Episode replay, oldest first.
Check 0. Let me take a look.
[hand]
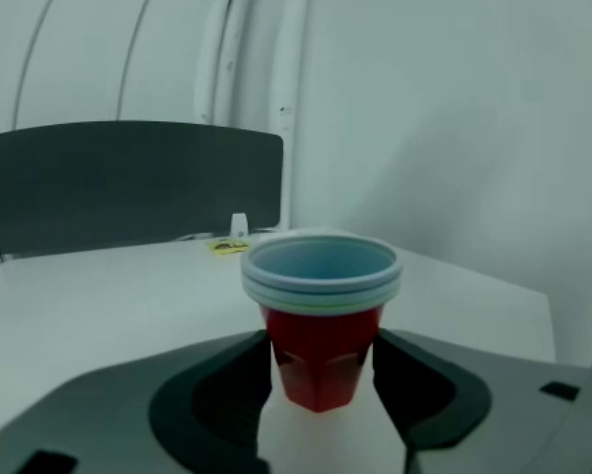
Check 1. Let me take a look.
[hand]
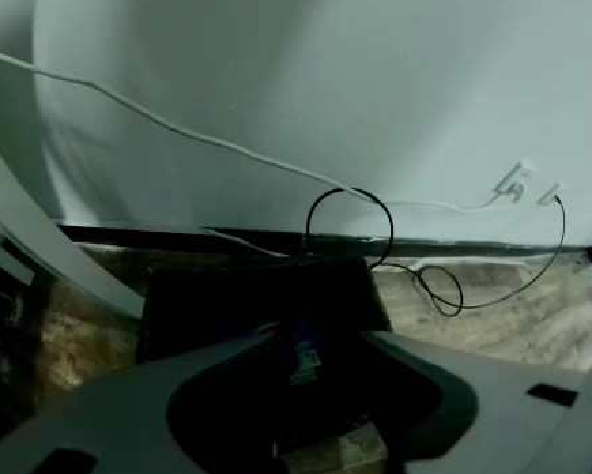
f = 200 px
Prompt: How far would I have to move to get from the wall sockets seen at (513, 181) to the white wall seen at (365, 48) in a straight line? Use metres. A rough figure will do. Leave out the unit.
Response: 0.45

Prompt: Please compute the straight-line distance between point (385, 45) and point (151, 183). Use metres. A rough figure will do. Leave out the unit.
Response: 0.43

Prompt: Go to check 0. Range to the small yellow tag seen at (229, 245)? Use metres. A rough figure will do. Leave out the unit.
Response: 0.41

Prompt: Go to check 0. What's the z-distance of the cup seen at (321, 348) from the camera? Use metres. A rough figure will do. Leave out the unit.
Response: 0.07

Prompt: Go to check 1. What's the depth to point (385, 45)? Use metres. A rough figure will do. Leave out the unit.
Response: 0.17

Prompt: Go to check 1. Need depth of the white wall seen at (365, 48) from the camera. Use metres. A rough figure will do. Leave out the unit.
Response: 0.18

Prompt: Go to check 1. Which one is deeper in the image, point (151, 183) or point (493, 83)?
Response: point (151, 183)

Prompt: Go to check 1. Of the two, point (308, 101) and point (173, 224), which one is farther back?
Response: point (173, 224)

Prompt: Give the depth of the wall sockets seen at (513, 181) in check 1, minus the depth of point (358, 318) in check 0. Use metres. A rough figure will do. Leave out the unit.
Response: 0.24

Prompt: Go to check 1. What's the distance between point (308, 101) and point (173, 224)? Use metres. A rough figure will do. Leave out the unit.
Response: 0.39

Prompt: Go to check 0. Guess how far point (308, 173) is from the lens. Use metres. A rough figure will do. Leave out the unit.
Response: 0.70

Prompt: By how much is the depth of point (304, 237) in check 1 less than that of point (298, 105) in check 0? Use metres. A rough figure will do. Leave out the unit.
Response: 0.13

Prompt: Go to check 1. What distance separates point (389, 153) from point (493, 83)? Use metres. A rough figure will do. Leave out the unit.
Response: 0.20

